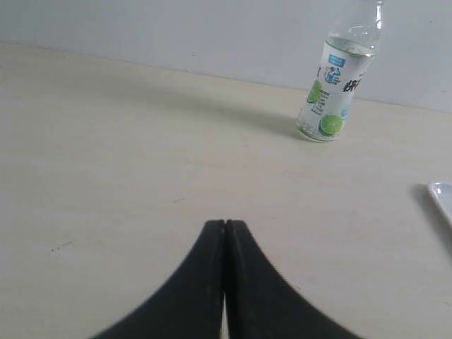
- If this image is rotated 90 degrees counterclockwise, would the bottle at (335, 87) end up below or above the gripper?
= above
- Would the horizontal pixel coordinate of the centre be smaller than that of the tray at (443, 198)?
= yes
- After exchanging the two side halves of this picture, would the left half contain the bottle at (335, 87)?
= yes
